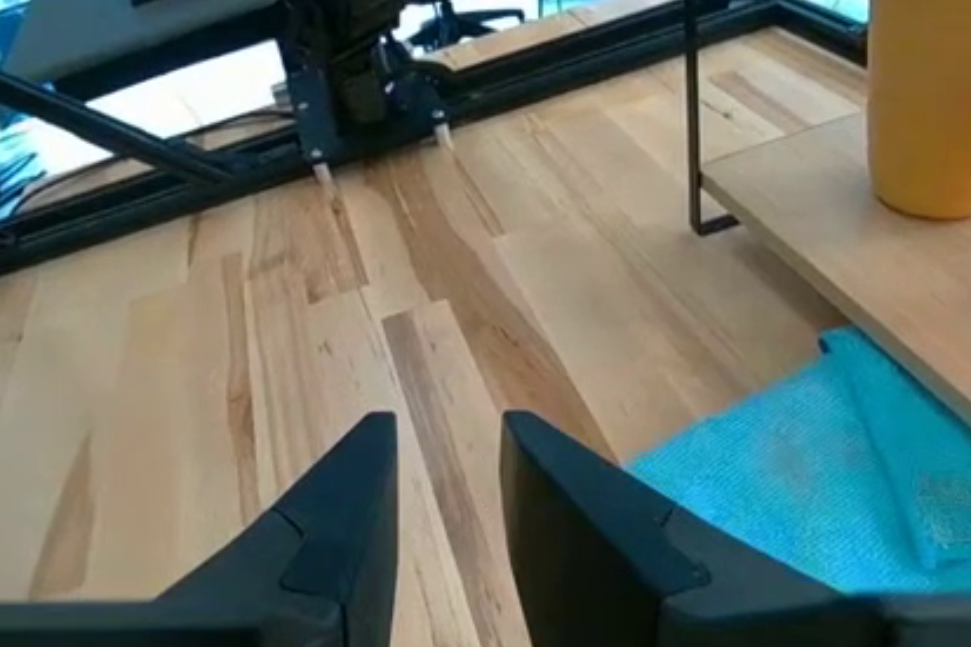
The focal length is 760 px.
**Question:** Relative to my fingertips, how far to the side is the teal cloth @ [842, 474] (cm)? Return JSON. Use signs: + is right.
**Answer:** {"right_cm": 17.6}

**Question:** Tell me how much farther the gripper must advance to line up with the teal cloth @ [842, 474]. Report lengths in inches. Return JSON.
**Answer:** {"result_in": 6.8}

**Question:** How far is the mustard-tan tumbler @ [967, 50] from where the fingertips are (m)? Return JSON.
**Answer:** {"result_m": 0.326}

